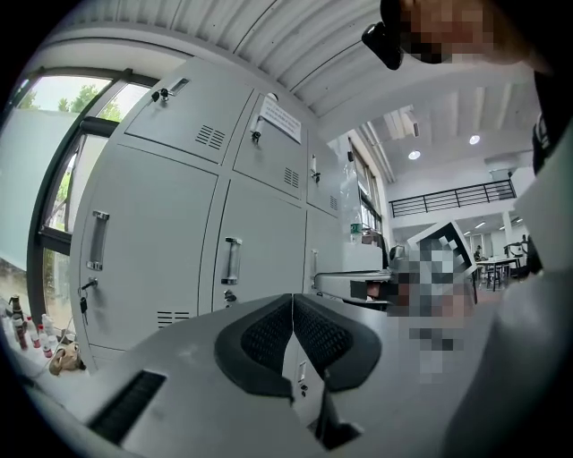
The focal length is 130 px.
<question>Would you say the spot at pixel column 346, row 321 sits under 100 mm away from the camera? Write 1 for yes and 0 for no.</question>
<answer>1</answer>
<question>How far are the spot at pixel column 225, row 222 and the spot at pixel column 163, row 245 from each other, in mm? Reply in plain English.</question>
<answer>Around 141 mm.</answer>
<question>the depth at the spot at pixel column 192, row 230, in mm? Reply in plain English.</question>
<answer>250 mm or so.</answer>
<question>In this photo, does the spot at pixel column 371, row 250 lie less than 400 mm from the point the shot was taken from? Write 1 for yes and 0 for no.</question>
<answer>0</answer>
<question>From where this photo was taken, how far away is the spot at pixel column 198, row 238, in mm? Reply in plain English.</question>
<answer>256 mm or so.</answer>
